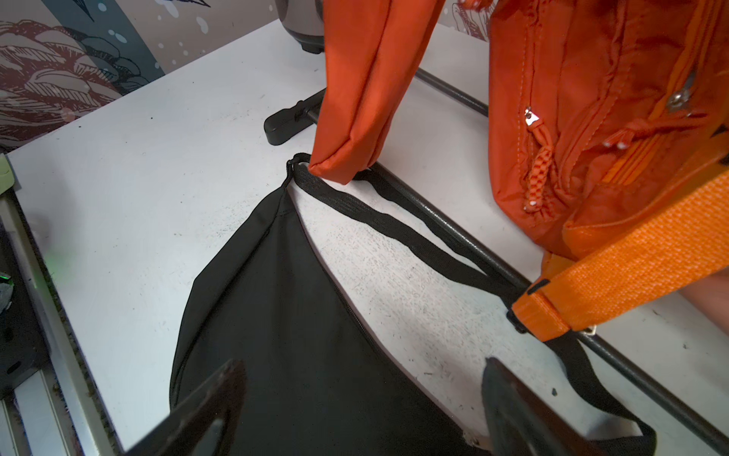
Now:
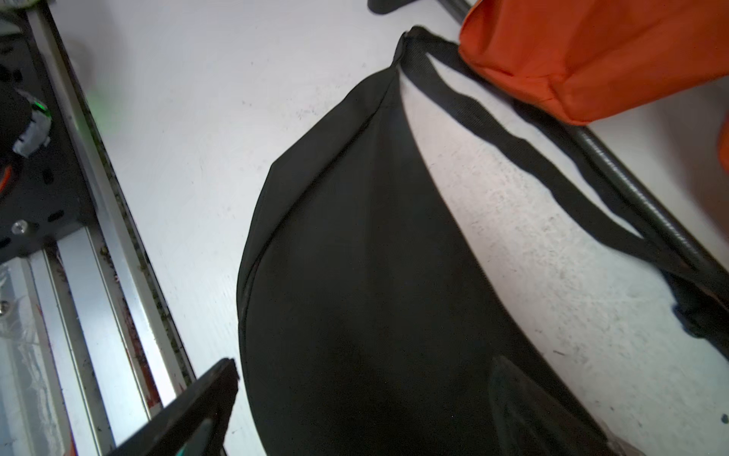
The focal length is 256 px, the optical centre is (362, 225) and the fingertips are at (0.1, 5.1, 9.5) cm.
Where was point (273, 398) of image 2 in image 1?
out of view
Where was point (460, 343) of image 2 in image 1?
[350, 386]
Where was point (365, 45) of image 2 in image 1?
[266, 170]
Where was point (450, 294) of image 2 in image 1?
[339, 348]
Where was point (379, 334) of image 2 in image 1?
[285, 396]
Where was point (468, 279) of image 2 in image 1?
[352, 332]
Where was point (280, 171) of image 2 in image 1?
[201, 283]
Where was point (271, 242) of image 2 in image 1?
[196, 342]
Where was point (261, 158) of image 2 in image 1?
[189, 275]
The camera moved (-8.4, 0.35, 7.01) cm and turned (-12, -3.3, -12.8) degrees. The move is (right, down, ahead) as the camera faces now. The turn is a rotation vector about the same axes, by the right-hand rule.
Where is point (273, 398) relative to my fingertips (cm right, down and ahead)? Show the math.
In image 1: out of view, so can't triangulate
Depth ≈ 15.6 cm
Right of the camera ≈ -5.4 cm
Down from the camera ≈ 9.9 cm
Offset = (right, down, depth) − fingertips = (-5.4, 9.9, 15.6) − (0.1, 5.1, 9.5) = (-5.5, 4.8, 6.1) cm
Would the fingertips close on that exact spot? no
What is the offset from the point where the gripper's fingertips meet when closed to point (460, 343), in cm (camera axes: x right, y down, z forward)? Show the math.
In image 1: (350, 386)
Lens distortion: small
Corrected for the turn = (350, 386) rotated by (12, 3.3, 12.8) degrees = (339, 315)
Disparity in x = 339 − 460 = -121 px
Pixels from centre = 339 − 362 = -23 px
Depth = (focal length × move right − pixels from centre × move ahead) ÷ disparity = (256 × (-8.4) − (-23) × 7.01) ÷ (-121) = (-2150.4 − (-161.23)) ÷ (-121) = -1989.17 ÷ (-121) = 16.4 cm
Right of the camera ≈ 6.3 cm
Down from the camera ≈ 7.1 cm
Offset = (right, down, depth) − fingertips = (6.3, 7.1, 16.4) − (0.1, 5.1, 9.5) = (6.2, 2.0, 6.9) cm
Would the fingertips close on that exact spot? no
